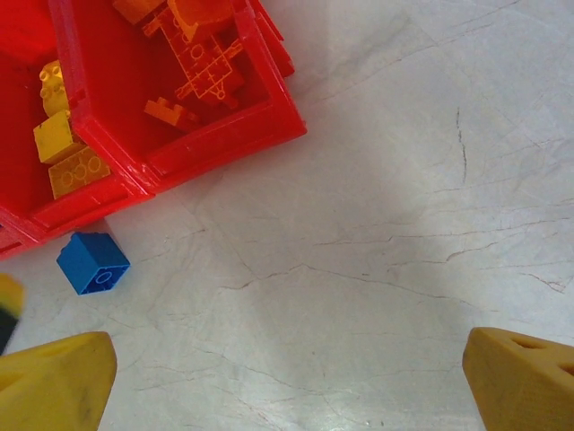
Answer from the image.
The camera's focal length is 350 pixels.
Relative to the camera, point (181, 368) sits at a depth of 273 millimeters.
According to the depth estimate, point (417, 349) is 212 millimeters from the camera.
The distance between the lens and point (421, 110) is 218 millimeters.
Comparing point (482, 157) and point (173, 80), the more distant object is point (173, 80).
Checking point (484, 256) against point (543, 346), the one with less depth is point (543, 346).
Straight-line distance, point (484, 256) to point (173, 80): 247 millimeters.
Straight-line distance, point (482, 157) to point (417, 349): 121 millimeters.
